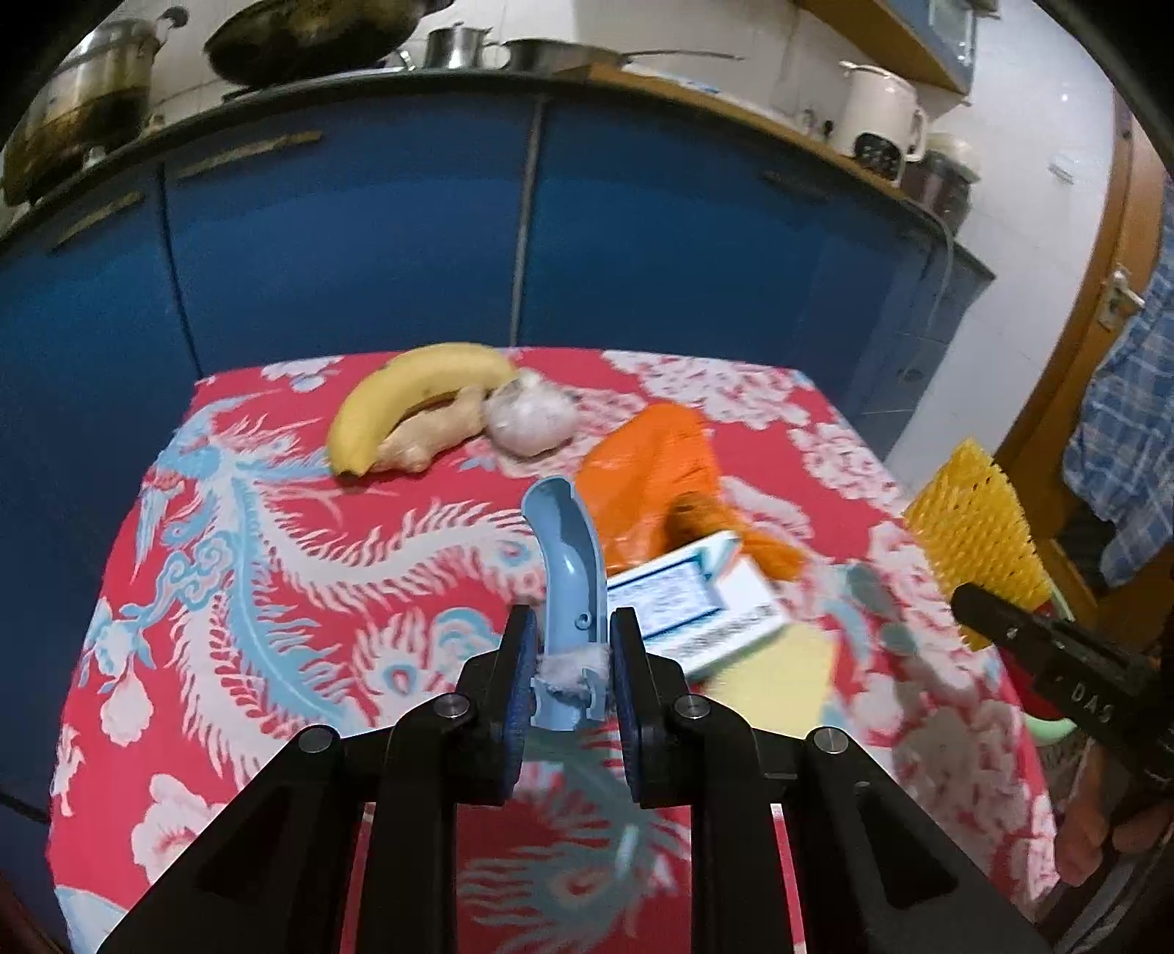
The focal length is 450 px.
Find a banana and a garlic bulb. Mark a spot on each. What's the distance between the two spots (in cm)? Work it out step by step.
Banana: pixel (412, 404), depth ≈ 26.3 cm
Garlic bulb: pixel (529, 423), depth ≈ 24.7 cm
Offset across the image ≈ 7.8 cm
Depth offset = 26.3 - 24.7 = 1.6 cm
Straight-line distance = sqrt(offset across the image^2 + depth offset^2) = sqrt(7.8^2 + 1.6^2) = 8.0 cm
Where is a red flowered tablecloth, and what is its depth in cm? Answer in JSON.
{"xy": [243, 588], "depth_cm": 17.4}
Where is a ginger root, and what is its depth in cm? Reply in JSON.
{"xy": [434, 441], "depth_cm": 24.3}
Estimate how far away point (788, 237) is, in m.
0.518
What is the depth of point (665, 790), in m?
0.064
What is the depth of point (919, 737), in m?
0.160
